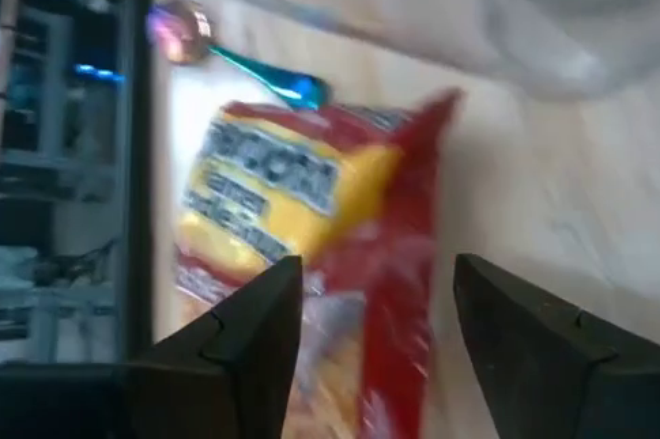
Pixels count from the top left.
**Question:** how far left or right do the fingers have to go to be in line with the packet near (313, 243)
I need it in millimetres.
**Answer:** 18 mm left

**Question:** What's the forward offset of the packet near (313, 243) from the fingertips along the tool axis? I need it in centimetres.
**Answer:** around 0.8 cm

